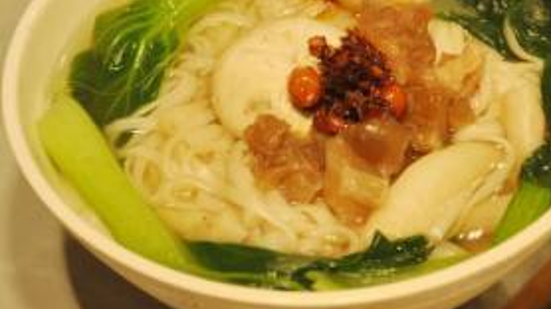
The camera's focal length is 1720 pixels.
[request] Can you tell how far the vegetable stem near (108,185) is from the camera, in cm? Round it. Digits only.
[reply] 45
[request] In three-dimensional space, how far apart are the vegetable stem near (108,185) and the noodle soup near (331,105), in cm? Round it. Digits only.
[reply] 6
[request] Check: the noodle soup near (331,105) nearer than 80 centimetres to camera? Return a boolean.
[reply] True
